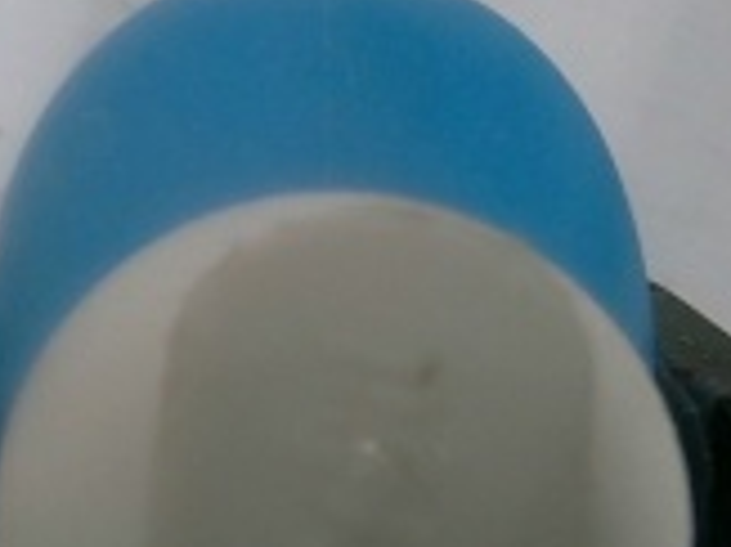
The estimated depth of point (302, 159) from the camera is 7.1 cm.
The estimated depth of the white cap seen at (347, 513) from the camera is 6.3 cm.
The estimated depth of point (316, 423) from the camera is 6.3 cm.
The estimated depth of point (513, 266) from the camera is 6.7 cm.
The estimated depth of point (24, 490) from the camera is 6.2 cm.
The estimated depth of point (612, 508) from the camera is 6.8 cm.
